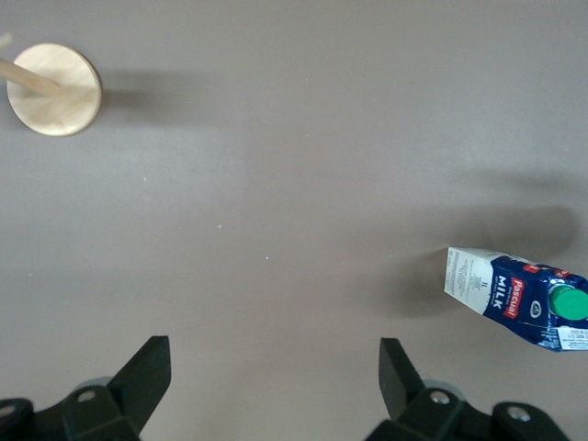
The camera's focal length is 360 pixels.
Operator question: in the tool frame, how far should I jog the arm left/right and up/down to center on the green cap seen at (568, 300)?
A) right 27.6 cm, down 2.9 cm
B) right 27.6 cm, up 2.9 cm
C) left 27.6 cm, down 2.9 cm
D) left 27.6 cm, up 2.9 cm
A)
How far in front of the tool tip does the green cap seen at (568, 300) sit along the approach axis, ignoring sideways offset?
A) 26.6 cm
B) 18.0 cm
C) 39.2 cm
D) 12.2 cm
B)
